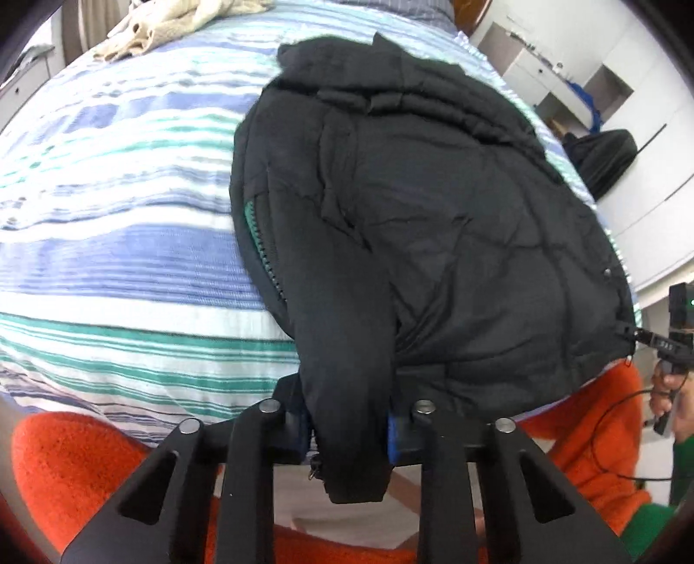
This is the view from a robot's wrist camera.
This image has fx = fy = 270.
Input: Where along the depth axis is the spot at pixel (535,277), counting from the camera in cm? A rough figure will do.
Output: 17 cm
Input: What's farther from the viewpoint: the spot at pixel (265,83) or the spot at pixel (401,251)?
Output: the spot at pixel (265,83)
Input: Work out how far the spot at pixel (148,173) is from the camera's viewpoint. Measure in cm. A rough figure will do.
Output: 15 cm
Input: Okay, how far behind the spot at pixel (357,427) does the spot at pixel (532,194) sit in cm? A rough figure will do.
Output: 13 cm
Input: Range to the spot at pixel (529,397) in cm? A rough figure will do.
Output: 14 cm
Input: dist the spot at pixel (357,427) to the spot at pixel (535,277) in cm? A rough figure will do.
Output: 17 cm
